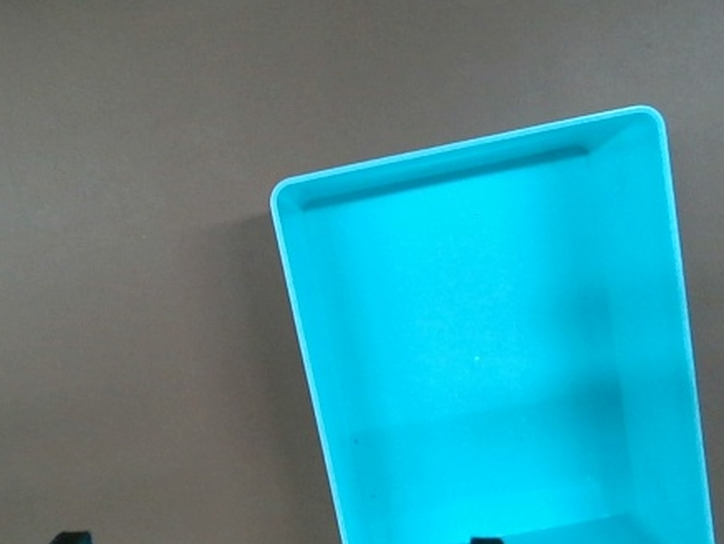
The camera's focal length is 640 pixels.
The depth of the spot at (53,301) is 0.502 m.
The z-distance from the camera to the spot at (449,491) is 0.514 m.
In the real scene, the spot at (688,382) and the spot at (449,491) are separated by 0.202 m, point to point.
